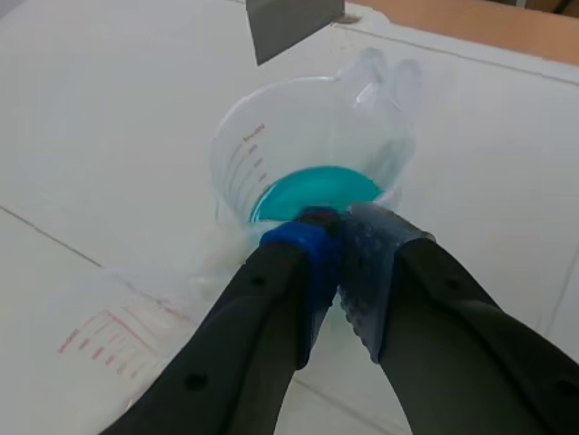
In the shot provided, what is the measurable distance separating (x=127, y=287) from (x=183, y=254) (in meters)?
0.04

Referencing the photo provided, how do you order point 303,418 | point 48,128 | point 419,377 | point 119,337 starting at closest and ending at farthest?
1. point 419,377
2. point 303,418
3. point 119,337
4. point 48,128

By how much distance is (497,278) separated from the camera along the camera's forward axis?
0.29 meters

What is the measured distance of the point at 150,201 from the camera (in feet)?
1.18

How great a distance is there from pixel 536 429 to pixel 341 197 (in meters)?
0.24

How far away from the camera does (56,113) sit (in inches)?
16.86

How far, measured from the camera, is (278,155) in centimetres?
30.7

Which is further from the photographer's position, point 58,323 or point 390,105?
point 58,323

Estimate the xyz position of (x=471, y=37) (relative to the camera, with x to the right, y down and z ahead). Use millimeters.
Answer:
(258, -256, 731)

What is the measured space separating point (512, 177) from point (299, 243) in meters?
0.25

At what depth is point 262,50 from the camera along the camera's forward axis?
0.19 meters

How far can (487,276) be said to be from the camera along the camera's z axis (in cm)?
28.8

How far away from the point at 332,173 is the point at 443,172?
0.08m

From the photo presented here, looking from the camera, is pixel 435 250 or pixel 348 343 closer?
pixel 435 250

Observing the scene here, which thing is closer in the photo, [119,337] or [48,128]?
[119,337]

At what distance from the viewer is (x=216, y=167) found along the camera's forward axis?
255 millimetres

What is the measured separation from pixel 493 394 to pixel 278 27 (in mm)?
156

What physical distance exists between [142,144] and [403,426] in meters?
0.27

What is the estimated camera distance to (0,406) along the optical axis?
0.29m

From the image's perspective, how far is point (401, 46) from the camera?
1.332ft

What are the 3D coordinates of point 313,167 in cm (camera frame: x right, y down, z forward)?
(1.5, -3.1, 31.7)

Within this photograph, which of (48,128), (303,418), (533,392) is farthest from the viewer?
(48,128)

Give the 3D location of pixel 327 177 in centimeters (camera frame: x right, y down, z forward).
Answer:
(2.2, -2.4, 31.1)
